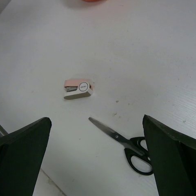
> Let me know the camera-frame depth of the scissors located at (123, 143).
11.8 inches.
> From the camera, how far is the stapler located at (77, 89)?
13.4 inches from the camera.
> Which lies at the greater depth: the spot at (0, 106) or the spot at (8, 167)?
The spot at (0, 106).
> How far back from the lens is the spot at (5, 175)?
Close to 3.2 inches.
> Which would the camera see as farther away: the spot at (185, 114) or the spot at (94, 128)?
the spot at (94, 128)
